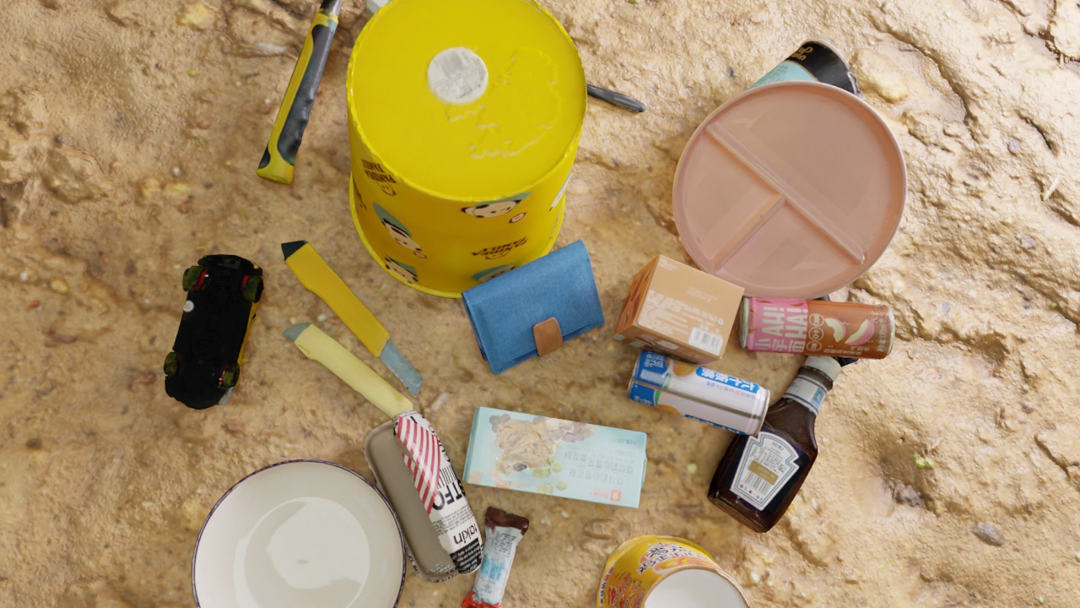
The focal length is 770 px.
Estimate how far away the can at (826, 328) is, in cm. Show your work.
Edges: (738, 321), (894, 334)
Actual size ~ 16.2 cm
Size in the image = sqrt((894 - 738)**2 + (334 - 321)**2) = 157 px
Depth = focal length * actual size / size in the image = 770 * 16.2 / 157 = 79.5 cm
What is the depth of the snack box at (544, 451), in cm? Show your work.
Edges: (467, 444), (646, 472)
Actual size ~ 17.8 cm
Size in the image = sqrt((646 - 467)**2 + (472 - 444)**2) = 181 px
Depth = focal length * actual size / size in the image = 770 * 17.8 / 181 = 75.7 cm
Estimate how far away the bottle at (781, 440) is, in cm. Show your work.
Edges: (835, 357), (734, 519)
Actual size ~ 19.7 cm
Size in the image = sqrt((835 - 734)**2 + (519 - 357)**2) = 191 px
Depth = focal length * actual size / size in the image = 770 * 19.7 / 191 = 79.4 cm
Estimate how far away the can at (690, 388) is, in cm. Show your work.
Edges: (632, 372), (765, 414)
Actual size ~ 14.1 cm
Size in the image = sqrt((765 - 632)**2 + (414 - 372)**2) = 139 px
Depth = focal length * actual size / size in the image = 770 * 14.1 / 139 = 78.1 cm
